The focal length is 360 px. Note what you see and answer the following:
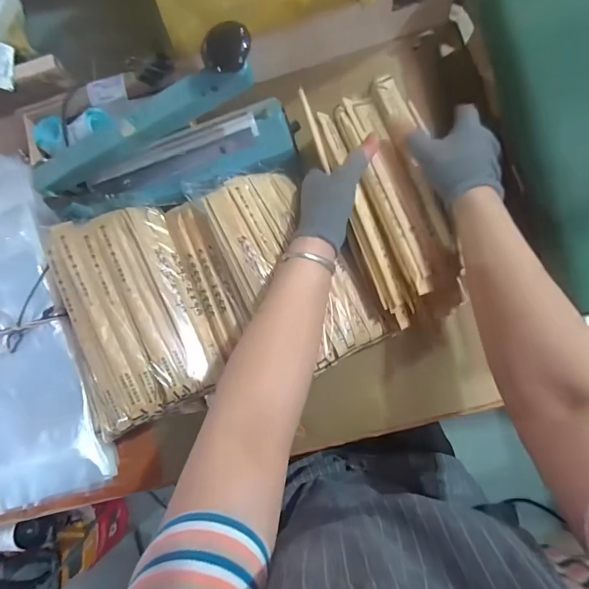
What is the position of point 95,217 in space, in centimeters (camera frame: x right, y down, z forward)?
(-23.2, -8.9, 42.4)

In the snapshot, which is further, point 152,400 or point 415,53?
point 415,53

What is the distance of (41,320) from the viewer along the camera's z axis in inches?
17.94

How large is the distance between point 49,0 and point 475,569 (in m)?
1.629

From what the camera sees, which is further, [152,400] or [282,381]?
[152,400]

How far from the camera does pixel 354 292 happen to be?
1.398 feet

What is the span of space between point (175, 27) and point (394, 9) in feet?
0.887

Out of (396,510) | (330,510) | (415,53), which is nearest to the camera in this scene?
(396,510)

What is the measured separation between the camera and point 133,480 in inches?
19.19

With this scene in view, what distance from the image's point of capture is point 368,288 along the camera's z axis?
0.438 metres

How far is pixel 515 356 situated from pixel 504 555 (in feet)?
0.525

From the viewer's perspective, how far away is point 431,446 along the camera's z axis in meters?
0.466

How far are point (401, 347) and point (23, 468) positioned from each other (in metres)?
0.501

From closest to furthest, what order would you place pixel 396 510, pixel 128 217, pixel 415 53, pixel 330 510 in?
pixel 396 510
pixel 330 510
pixel 128 217
pixel 415 53

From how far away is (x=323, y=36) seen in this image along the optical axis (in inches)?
19.15

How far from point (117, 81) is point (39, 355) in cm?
35.3

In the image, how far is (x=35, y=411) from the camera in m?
0.452

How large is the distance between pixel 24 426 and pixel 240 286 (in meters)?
0.327

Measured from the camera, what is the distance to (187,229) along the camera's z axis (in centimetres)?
45.1

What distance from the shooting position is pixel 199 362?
41.2cm

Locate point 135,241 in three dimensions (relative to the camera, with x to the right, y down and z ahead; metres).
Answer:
(-0.187, -0.062, 0.428)

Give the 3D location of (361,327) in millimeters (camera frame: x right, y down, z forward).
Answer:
(76, 37, 414)

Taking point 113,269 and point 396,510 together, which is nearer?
point 396,510
